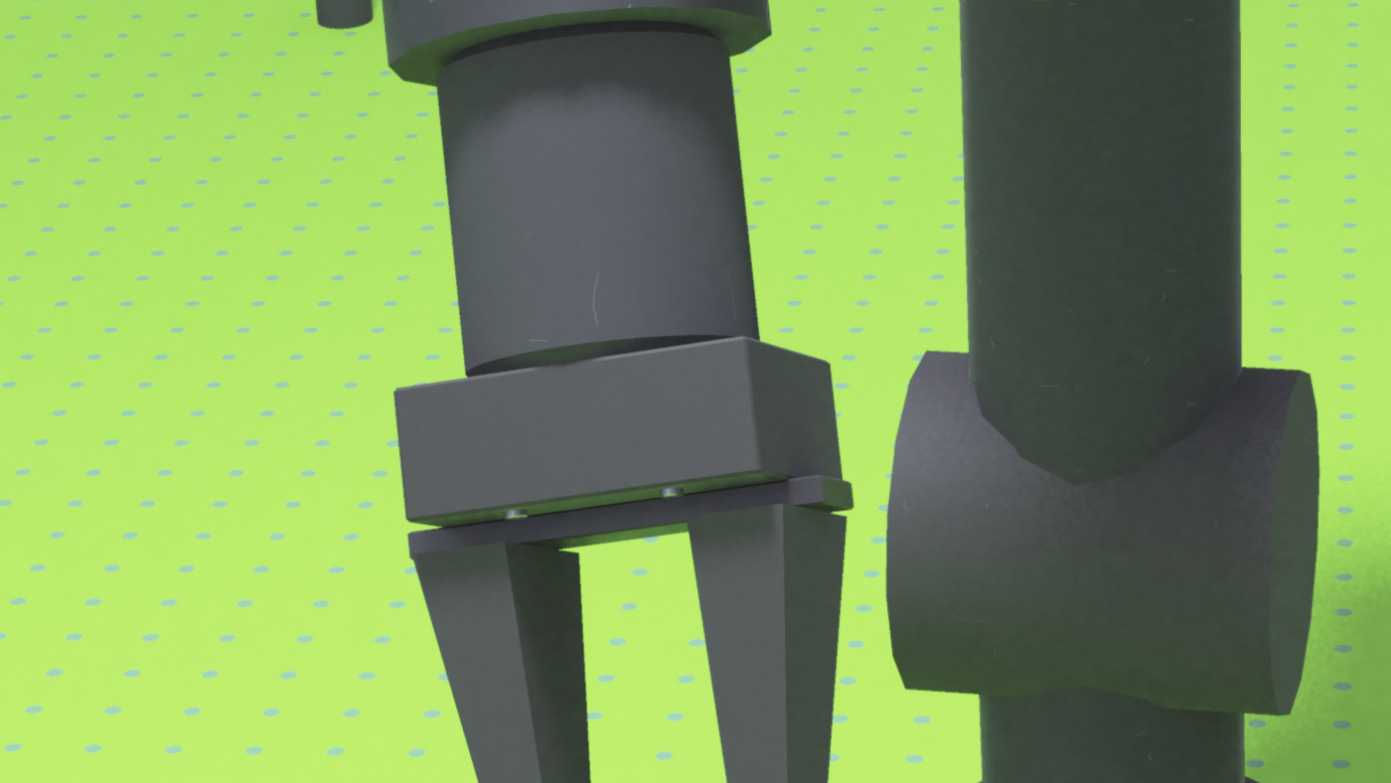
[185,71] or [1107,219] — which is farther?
[185,71]

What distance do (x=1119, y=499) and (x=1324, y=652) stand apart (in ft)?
1.029

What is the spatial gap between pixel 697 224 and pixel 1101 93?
15.76 inches

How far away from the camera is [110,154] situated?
2.223 meters

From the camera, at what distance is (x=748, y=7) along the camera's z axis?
98.7 centimetres

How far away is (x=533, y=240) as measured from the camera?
38.25 inches

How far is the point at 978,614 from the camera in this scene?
141.3 centimetres

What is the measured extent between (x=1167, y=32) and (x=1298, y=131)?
2.701 feet

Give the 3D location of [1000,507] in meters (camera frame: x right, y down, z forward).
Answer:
(0.090, 0.034, 1.405)

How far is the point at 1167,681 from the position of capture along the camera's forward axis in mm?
1413

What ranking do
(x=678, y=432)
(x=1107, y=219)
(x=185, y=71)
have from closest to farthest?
(x=678, y=432)
(x=1107, y=219)
(x=185, y=71)

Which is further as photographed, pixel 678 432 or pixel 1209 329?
pixel 1209 329

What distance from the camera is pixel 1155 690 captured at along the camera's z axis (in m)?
1.420

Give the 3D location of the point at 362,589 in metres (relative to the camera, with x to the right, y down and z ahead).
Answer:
(-0.124, 0.074, 1.779)

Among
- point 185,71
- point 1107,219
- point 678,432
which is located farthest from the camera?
point 185,71

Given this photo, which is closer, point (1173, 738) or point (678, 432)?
point (678, 432)

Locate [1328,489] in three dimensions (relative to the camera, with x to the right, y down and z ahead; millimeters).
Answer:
(240, 37, 1813)

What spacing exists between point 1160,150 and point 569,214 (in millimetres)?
428

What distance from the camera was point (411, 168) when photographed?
2.184 m

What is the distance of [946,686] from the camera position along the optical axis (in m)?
1.443

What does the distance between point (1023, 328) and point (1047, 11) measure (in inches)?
3.85

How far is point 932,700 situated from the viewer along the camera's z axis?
167.2 cm

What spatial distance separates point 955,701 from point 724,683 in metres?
0.712
